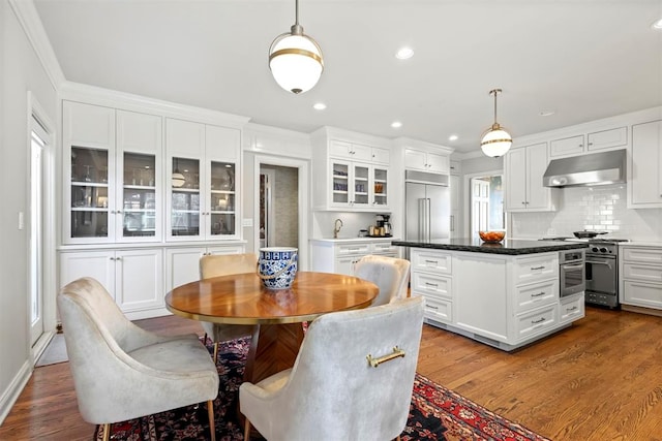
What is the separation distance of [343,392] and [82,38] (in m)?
3.12

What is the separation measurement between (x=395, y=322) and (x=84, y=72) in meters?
3.66

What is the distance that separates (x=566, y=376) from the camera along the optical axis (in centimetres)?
229

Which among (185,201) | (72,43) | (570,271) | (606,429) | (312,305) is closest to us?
(312,305)

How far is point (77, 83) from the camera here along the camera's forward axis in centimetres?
324

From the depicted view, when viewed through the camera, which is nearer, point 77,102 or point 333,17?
point 333,17

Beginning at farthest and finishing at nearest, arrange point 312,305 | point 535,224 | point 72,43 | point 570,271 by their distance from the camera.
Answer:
point 535,224 > point 570,271 > point 72,43 > point 312,305

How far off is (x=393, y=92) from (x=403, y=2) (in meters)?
1.46

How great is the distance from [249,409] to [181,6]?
2.39m

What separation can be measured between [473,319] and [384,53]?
8.08ft

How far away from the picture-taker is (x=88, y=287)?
4.80 ft

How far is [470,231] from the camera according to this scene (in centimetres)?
683

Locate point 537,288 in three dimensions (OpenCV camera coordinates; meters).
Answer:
(1.83, 0.61, 2.88)

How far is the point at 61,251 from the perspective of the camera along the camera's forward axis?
3234 mm

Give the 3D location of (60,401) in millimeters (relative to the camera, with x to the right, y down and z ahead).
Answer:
(-1657, 1109, 1988)

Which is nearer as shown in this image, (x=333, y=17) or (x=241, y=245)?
(x=333, y=17)

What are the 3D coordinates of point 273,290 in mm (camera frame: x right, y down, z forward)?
(-296, 363, 1676)

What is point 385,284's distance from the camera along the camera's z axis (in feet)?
7.19

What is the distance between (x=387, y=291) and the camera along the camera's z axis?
2.16 metres

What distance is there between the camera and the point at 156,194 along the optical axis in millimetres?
3750

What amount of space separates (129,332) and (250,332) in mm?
717

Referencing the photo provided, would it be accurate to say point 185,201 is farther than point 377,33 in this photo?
Yes

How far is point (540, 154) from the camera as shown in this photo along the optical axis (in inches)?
203
